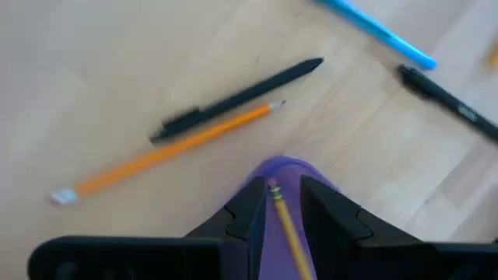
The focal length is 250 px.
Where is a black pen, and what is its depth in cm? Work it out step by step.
Location: (236, 99)
Edges: (150, 138), (321, 57)
Size in pixels = √((321 - 150)² + (138 - 57)²) = 189 px
Physical size ≈ 14.5 cm
Depth = focal length · physical size / size in pixels = 250 · 14.5 / 189 = 19.2 cm
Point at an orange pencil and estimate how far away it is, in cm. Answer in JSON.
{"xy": [168, 152], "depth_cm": 19.0}
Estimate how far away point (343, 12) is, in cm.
19.7
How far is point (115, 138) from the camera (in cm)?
18.7
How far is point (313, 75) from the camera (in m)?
0.201
